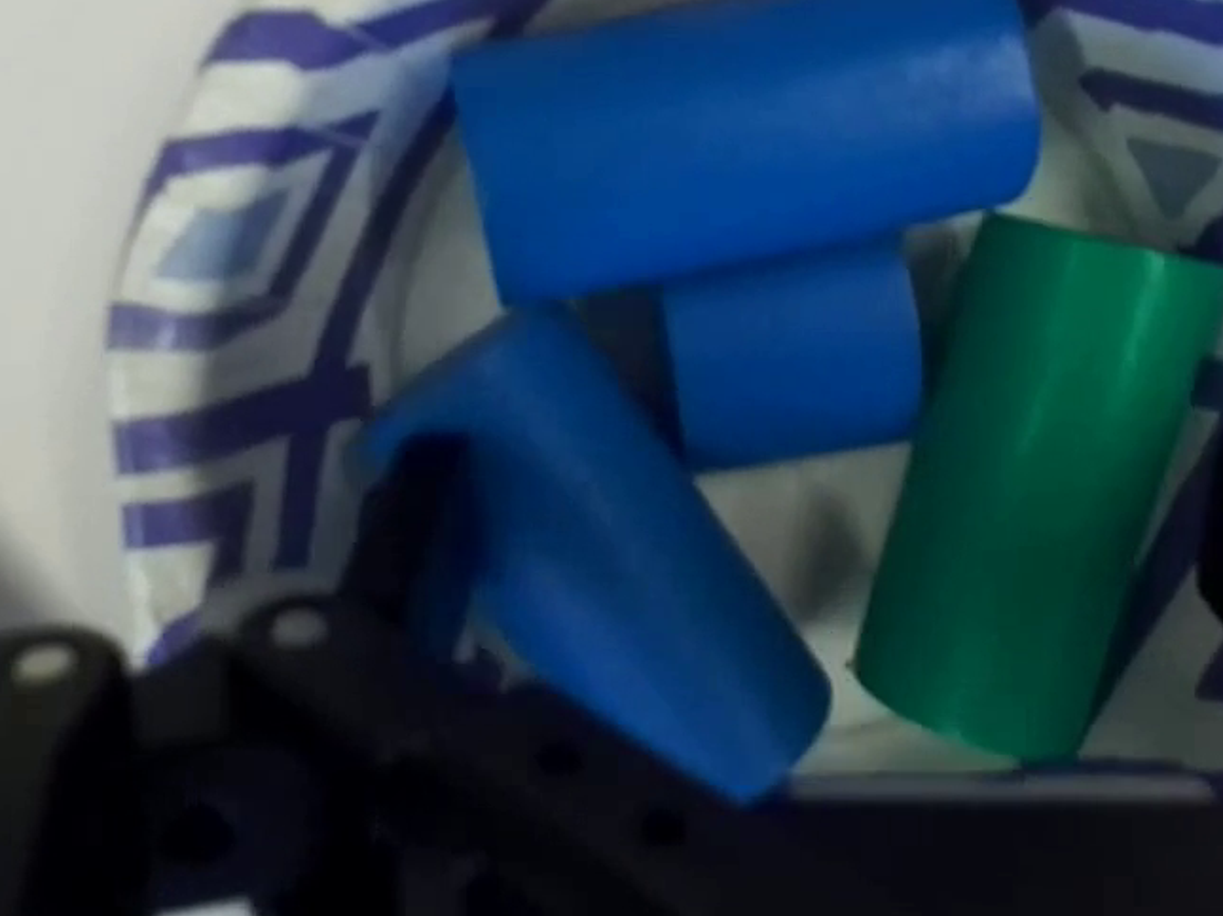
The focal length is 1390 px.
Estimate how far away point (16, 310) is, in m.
0.177
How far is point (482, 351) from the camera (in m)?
0.155
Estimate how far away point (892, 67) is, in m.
0.146
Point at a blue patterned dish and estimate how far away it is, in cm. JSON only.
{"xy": [256, 48], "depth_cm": 14.2}
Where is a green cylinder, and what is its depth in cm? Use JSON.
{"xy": [1051, 484], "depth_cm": 16.0}
